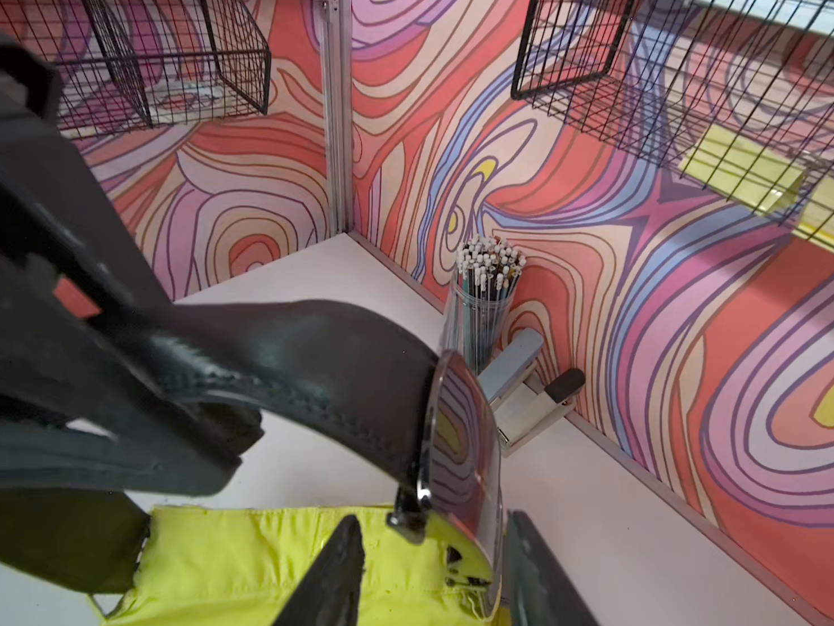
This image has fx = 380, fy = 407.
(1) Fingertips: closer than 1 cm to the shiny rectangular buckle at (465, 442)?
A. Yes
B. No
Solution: B.
